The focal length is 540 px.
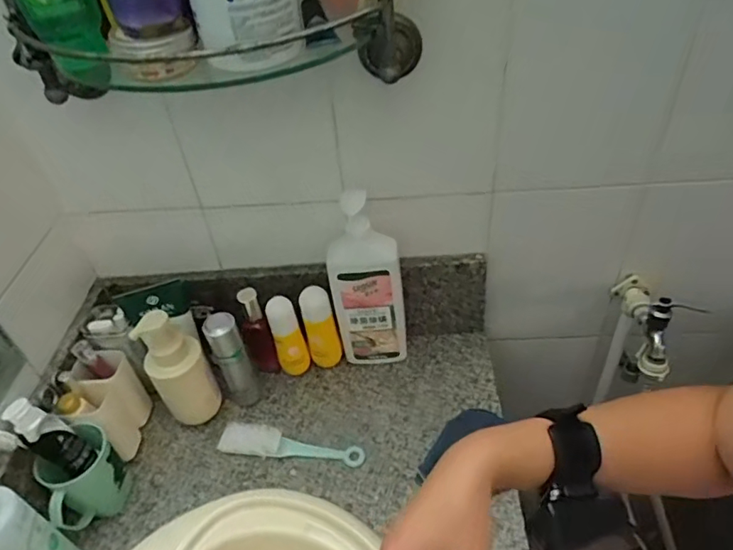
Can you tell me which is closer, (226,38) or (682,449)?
(682,449)

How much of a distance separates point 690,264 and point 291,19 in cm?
66.7

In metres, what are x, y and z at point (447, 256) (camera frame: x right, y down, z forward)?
(0.114, -0.025, 0.762)

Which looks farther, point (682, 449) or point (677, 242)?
point (677, 242)

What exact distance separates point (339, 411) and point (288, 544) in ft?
0.625

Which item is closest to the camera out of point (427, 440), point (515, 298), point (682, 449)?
point (682, 449)

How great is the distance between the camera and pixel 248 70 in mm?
447

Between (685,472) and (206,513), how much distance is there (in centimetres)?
52.7

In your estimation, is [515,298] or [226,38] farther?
[515,298]

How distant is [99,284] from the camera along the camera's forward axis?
2.556ft

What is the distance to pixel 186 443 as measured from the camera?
75.7cm

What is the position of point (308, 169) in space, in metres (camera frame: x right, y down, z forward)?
(-0.074, -0.135, 0.695)

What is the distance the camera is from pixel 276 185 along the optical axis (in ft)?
2.323

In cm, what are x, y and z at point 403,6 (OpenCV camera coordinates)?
(3.8, -28.1, 56.8)

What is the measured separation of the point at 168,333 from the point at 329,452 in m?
0.260

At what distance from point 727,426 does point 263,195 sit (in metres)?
0.555

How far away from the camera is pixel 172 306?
0.736 meters

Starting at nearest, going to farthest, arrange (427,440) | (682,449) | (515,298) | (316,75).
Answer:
1. (682,449)
2. (316,75)
3. (427,440)
4. (515,298)

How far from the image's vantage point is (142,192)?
2.340 ft

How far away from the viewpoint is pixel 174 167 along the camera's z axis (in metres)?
0.683

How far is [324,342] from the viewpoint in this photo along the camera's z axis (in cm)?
79.5

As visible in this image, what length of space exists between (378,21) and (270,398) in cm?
53.1

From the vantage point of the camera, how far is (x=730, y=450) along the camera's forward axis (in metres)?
0.381
